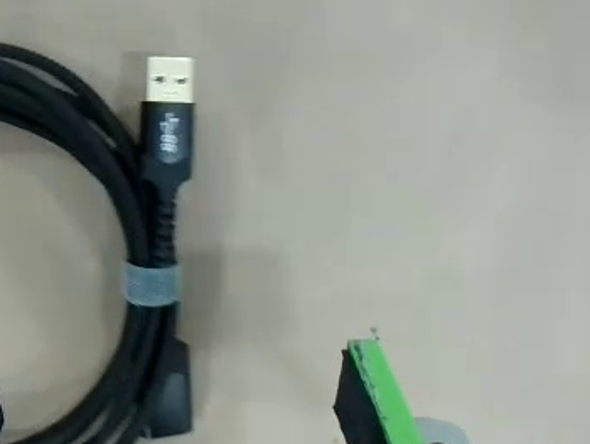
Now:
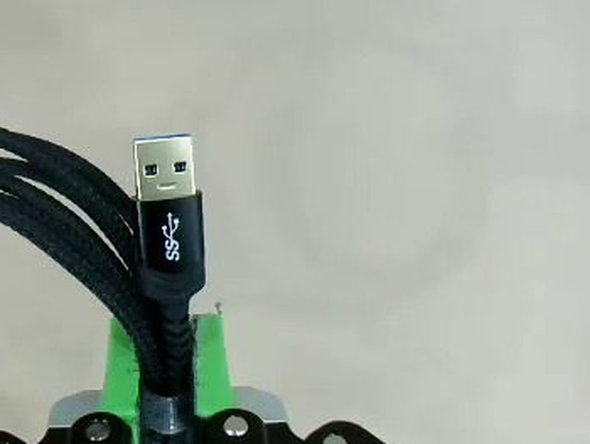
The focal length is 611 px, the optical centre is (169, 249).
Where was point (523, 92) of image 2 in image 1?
[465, 399]
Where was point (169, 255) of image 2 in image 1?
moved
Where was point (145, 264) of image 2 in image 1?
moved
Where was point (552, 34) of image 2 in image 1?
[522, 321]
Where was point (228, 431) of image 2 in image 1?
on the gripper
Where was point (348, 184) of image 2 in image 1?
out of view
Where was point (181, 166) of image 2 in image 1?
moved
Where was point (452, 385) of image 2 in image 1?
out of view
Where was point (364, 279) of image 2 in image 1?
out of view
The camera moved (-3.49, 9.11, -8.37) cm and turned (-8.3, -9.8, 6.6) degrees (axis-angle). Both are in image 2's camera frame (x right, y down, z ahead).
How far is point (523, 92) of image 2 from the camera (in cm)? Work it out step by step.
Same point in image 1: (465, 399)
Lens distortion: too large to triangulate
Depth ≈ 26.5 cm
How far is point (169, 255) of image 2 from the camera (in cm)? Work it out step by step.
Same point in image 1: it moved, so can't triangulate
Depth ≈ 12.8 cm
